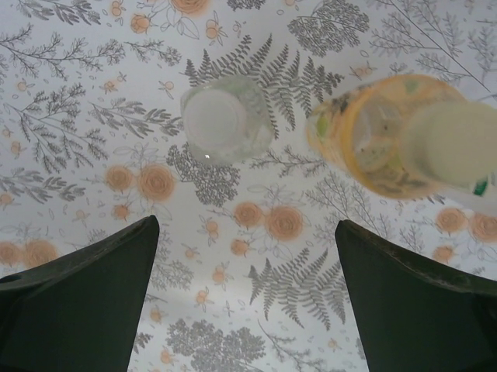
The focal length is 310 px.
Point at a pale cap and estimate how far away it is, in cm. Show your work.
Pixel: (454, 140)
Opposite edges: (448, 101), (448, 184)
Span in pixels = 184 − 101 = 83 px
Real span ≈ 3.0 cm
Distance from the camera = focal length × real span ÷ span in pixels = 310 × 3.0 ÷ 83 = 11.2 cm
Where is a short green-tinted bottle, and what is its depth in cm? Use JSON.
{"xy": [225, 120], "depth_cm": 16.0}
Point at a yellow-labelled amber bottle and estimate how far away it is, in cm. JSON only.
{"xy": [373, 139], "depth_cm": 13.7}
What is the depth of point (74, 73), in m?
0.317
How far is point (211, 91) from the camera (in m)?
0.158
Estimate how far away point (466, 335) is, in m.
0.061
